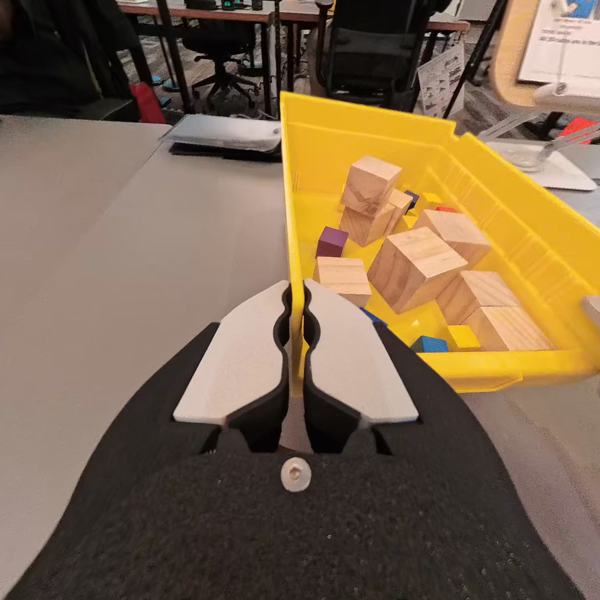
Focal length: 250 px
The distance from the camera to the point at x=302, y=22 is 71.2 inches.
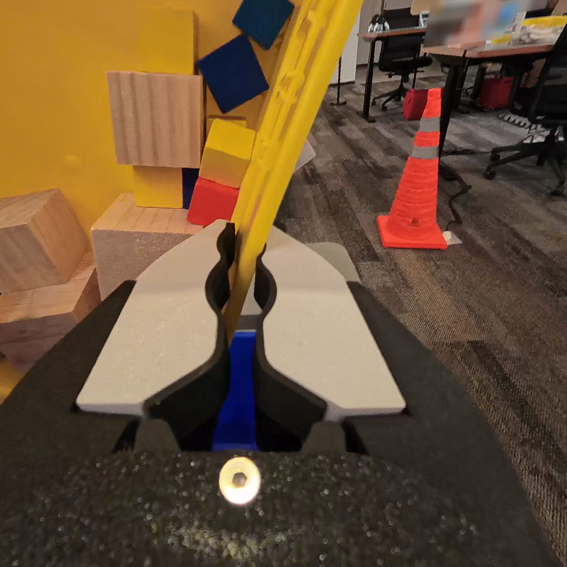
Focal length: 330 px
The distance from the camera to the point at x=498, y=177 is 94.8 inches.
